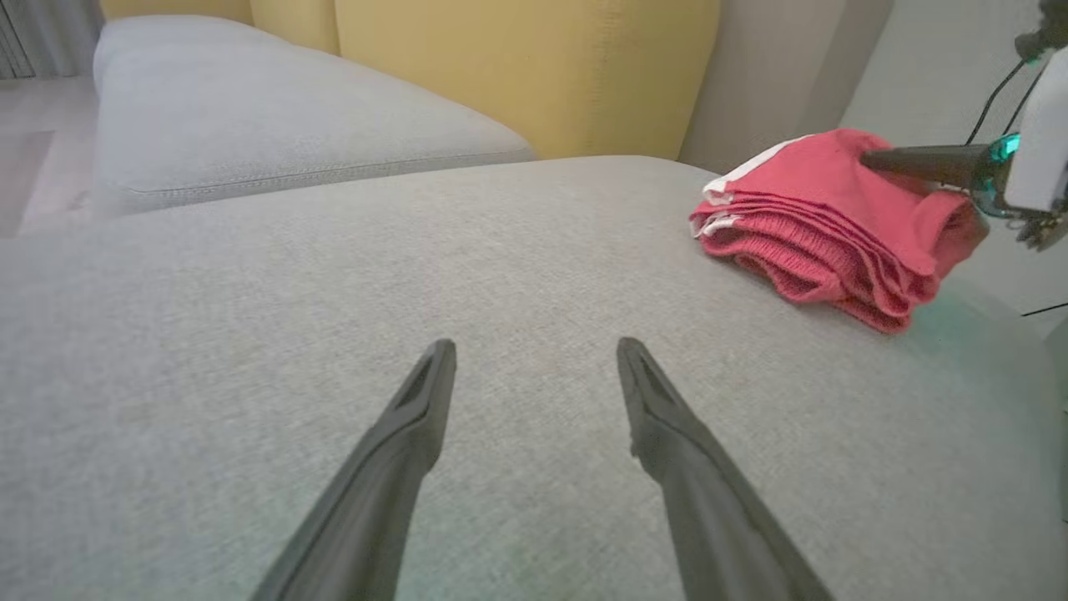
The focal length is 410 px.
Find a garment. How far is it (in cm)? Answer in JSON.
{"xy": [818, 225], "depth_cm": 23.4}
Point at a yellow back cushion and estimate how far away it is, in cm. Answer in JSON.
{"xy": [517, 66], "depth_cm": 71.7}
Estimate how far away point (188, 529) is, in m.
0.104
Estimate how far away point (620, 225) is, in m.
0.294
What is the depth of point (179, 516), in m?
0.106
